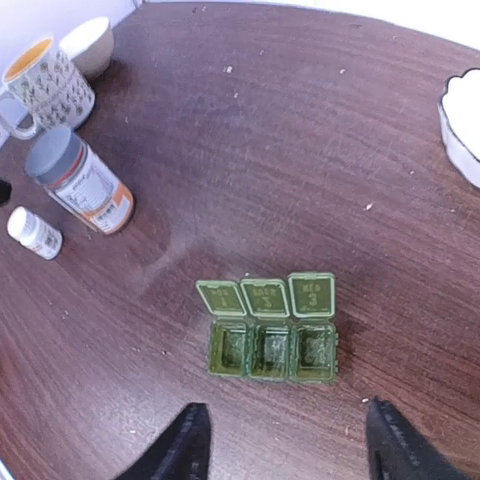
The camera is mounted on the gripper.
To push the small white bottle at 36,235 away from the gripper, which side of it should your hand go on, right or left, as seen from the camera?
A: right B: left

A

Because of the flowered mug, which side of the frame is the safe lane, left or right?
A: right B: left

A

